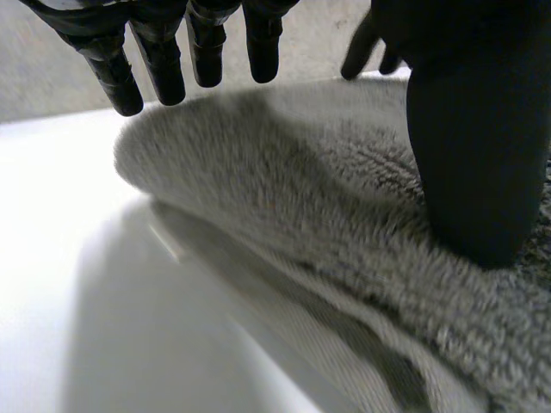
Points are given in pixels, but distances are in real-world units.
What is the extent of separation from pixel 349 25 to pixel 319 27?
80mm

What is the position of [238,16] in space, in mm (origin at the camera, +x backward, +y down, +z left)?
(-628, -361, 72)

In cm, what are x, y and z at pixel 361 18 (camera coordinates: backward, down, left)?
(-74.7, -42.6, -18.9)

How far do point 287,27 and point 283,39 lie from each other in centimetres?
2.3

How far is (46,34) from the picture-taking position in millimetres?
508

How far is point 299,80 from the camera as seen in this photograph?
28.99 inches

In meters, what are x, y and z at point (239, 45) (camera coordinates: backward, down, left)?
(-0.649, -0.317, 0.071)

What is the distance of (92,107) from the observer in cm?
57.3

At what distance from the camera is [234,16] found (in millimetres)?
624

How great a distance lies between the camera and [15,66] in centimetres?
50.6

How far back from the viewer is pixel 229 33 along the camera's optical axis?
632mm

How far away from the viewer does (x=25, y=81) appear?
1.697 feet

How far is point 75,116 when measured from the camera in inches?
20.70

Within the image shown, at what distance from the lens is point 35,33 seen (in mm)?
502
